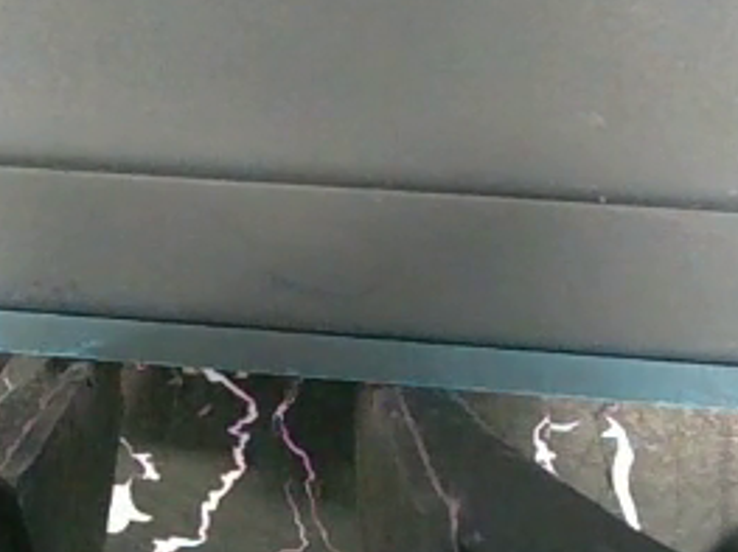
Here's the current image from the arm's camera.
**Identify the one closer to the camera: the point at (402, 273) or the point at (312, 480).
A: the point at (402, 273) B: the point at (312, 480)**
A

**From the camera, how far is the point at (245, 211)?
A: 11.9 centimetres B: 5.7 centimetres**
A

**How far off is the point at (663, 228) from whoever took this picture?
A: 11.7 centimetres B: 19.1 centimetres**
A

**Say the depth of the point at (554, 7).
A: 2.5 centimetres B: 11.2 centimetres C: 4.1 centimetres D: 6.8 centimetres**
B

**What is the distance between the camera and the point at (152, 270)?
A: 5.8 centimetres B: 12.2 centimetres C: 2.7 centimetres D: 1.3 centimetres**
B

**What's the spatial distance between the point at (402, 273) and the point at (152, 270)?**
2.5 centimetres.

**Can you tell how far the point at (79, 155) is from the camera?
A: 11.9 centimetres B: 19.4 centimetres**
A

